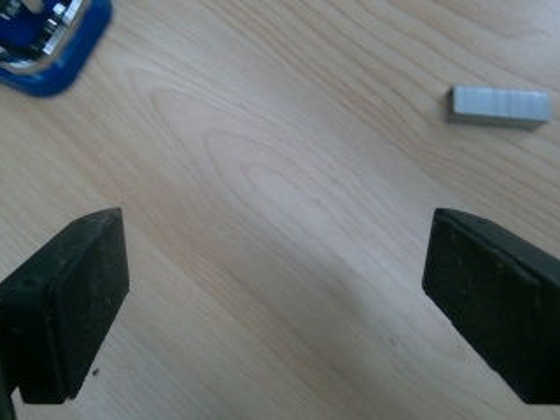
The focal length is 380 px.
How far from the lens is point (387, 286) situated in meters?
0.143

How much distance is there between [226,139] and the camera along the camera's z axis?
0.153m

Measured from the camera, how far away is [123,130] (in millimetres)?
152

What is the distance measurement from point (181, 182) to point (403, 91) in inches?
3.89

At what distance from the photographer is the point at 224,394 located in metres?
0.131

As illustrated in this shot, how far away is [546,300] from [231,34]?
15.0 cm

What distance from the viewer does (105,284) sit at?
0.271ft

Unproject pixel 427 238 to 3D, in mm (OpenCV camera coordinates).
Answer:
(55, 11, 148)

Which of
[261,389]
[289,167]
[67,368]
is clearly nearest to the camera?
[67,368]

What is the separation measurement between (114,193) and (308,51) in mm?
101

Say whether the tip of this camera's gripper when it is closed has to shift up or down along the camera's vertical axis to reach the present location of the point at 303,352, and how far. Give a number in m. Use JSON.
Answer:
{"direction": "down", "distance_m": 0.044}

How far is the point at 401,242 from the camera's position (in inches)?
5.80

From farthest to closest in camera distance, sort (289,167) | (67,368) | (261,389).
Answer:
(289,167), (261,389), (67,368)

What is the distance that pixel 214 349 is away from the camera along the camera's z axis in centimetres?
13.4

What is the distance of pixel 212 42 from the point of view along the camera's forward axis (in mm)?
164

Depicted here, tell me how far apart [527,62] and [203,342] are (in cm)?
17.4

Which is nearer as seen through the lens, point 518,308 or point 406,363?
point 518,308

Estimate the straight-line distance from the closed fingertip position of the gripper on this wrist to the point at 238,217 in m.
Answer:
0.037

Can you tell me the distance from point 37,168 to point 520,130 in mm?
196

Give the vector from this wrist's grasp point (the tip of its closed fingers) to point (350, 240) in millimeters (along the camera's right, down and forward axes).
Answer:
(28, 5, 34)

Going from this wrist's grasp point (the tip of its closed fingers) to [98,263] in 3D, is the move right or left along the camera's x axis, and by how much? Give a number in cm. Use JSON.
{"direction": "left", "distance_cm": 3.8}

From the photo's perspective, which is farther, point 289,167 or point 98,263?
point 289,167

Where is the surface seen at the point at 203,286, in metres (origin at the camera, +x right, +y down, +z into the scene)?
(-0.028, 0.028, 0.139)

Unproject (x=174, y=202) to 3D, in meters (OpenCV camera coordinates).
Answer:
(-0.042, -0.003, 0.146)

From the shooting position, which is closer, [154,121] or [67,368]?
[67,368]

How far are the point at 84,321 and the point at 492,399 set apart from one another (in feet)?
0.442

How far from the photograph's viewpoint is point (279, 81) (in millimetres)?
161
